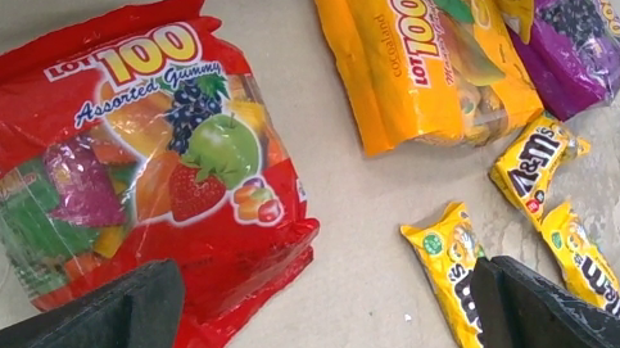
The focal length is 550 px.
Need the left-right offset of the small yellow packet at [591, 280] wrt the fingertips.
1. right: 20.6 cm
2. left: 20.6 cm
1.
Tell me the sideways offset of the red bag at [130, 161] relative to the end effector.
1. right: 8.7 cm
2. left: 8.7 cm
2.
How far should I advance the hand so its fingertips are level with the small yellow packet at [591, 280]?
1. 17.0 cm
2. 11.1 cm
1.
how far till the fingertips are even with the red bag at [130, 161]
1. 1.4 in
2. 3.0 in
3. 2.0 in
2.
